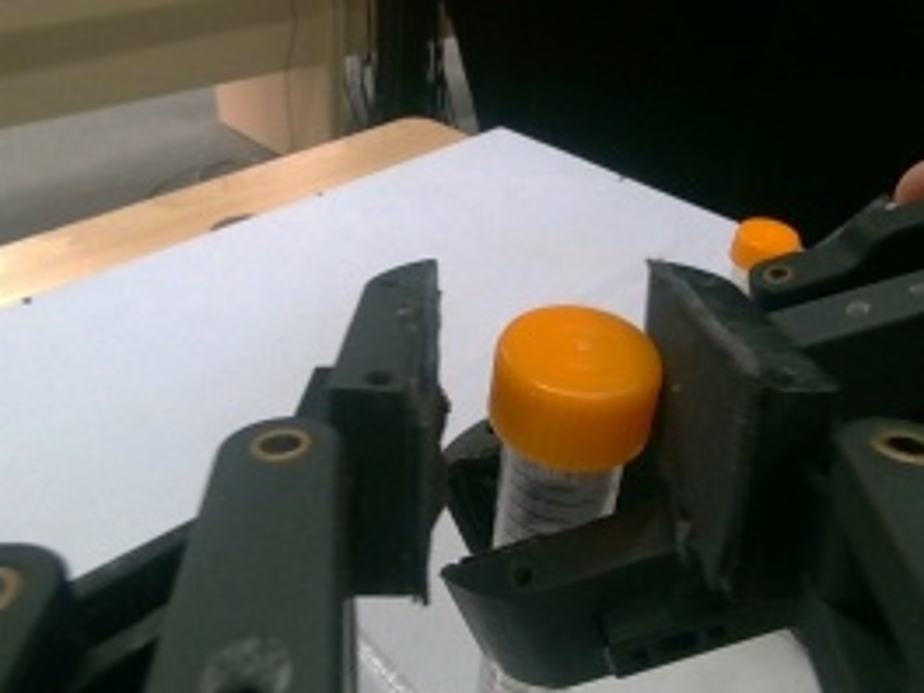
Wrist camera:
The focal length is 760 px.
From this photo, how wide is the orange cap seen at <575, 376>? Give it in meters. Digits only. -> 0.020
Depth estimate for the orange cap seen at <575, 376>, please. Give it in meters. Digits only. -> 0.093
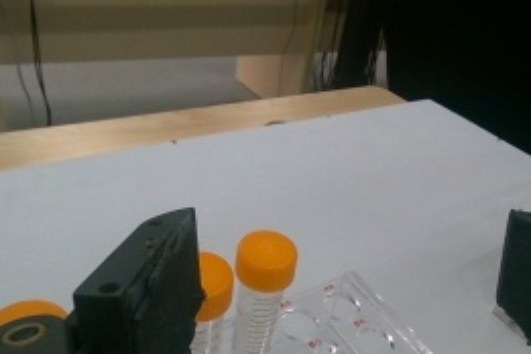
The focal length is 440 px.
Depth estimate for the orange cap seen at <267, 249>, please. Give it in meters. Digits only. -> 0.152
